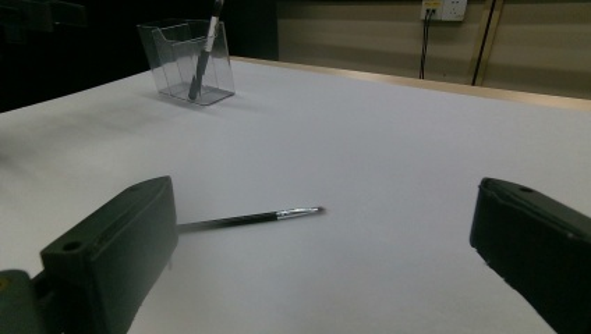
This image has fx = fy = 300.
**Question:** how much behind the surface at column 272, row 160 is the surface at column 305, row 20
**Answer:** About 1.302 m

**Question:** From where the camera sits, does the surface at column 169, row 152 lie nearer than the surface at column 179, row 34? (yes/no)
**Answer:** Yes

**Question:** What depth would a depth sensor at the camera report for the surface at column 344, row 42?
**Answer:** About 1.539 m

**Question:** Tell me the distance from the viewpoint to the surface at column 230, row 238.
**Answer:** About 0.210 m

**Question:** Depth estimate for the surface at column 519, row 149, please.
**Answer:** About 0.273 m

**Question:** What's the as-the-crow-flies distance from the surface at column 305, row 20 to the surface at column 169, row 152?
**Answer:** About 1.499 m

